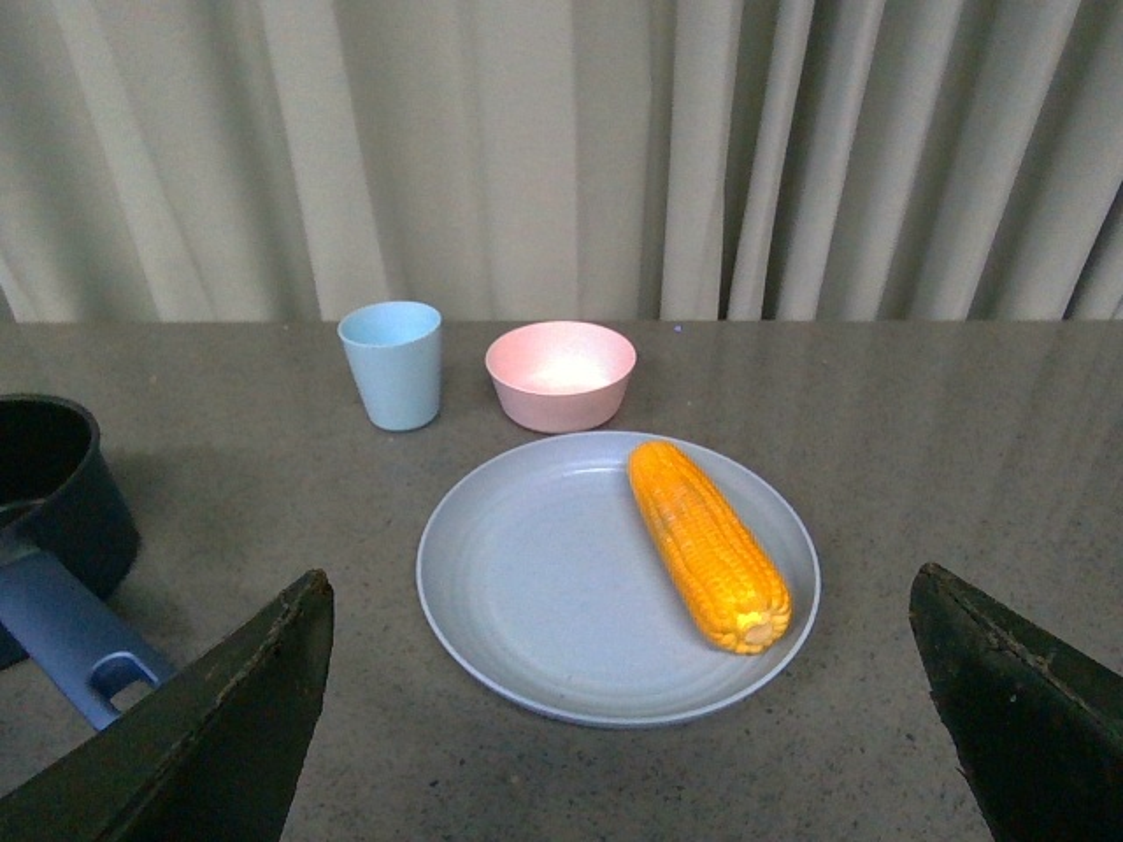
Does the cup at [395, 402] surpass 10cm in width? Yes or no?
no
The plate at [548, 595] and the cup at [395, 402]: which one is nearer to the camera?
the plate
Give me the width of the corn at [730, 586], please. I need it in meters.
0.048m
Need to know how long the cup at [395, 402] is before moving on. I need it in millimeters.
103mm
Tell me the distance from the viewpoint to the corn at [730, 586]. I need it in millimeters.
347mm
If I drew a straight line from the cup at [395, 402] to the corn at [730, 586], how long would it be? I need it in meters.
0.294m
